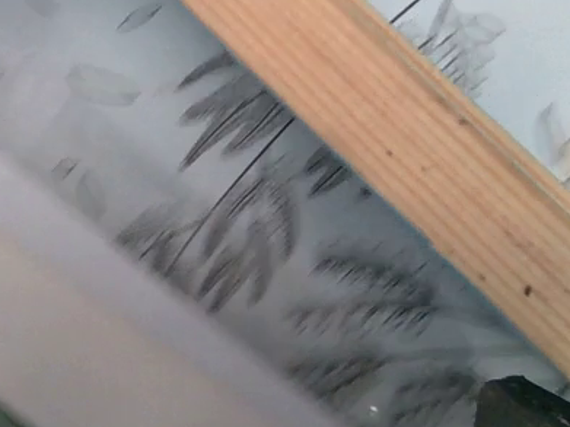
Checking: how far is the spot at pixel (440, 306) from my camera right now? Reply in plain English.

Depth: 108 mm.

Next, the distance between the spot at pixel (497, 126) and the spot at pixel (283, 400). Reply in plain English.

56 mm or so.

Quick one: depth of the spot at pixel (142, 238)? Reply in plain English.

Roughly 109 mm.

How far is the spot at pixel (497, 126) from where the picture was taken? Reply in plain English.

It's roughly 95 mm from the lens.

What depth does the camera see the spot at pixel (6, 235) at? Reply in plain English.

Approximately 110 mm.

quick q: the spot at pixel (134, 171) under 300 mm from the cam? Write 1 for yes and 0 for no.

1

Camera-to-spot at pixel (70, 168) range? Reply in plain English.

It's about 109 mm away.

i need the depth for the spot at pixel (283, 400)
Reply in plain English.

That's 110 mm.

